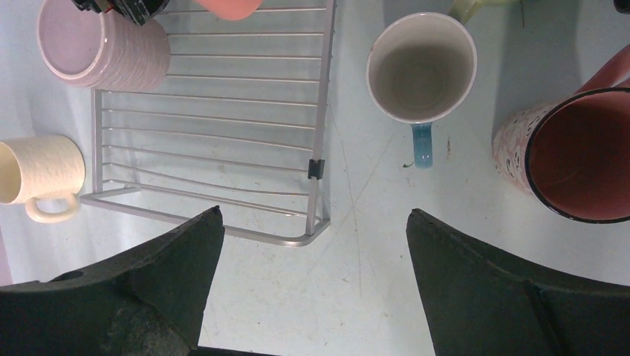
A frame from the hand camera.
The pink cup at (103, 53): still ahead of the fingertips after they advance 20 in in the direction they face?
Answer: No
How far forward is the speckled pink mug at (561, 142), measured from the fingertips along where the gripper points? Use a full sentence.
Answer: The approach-axis offset between the TCP and the speckled pink mug at (561, 142) is 5.3 in.
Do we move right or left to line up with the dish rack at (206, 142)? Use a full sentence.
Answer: Aligning the TCP with the dish rack at (206, 142) requires a shift to the left.
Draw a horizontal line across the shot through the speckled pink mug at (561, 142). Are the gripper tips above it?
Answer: No.
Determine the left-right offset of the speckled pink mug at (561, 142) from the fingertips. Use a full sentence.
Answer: With respect to the gripper tips, the lateral displacement of the speckled pink mug at (561, 142) is 9.2 in right.
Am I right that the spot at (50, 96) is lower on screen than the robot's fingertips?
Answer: No.
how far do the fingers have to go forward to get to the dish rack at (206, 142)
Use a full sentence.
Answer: The approach depth from the fingertips to the dish rack at (206, 142) is about 8.9 in.
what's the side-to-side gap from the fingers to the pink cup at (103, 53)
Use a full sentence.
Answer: The left/right displacement of the pink cup at (103, 53) relative to the tool tip is 7.9 in left.
